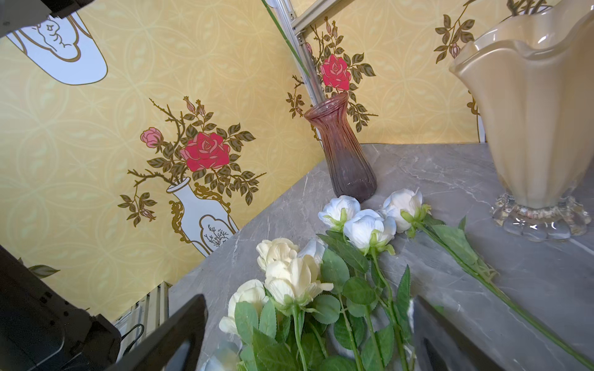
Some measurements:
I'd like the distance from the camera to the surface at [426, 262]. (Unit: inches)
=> 12.1
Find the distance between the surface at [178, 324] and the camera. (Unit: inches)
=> 3.0
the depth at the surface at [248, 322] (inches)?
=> 11.1
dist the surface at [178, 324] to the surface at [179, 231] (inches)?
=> 23.8
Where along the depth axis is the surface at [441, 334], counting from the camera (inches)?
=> 2.8
